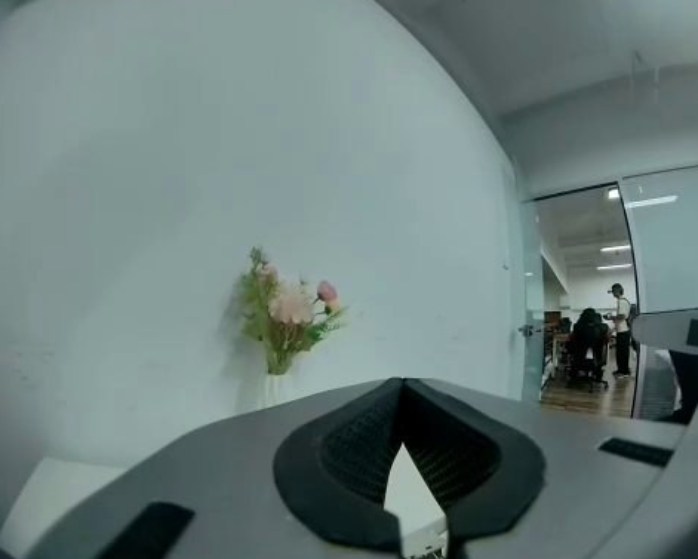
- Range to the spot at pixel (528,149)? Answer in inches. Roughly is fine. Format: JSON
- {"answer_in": 67}
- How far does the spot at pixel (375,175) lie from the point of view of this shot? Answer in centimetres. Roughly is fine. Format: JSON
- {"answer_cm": 62}
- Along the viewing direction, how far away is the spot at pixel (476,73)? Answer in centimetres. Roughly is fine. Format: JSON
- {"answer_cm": 143}
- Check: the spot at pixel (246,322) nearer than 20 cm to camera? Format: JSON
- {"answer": false}
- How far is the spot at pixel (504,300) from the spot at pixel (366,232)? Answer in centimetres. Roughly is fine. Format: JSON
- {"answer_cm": 109}
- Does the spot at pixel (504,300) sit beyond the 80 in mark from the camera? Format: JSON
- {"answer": false}
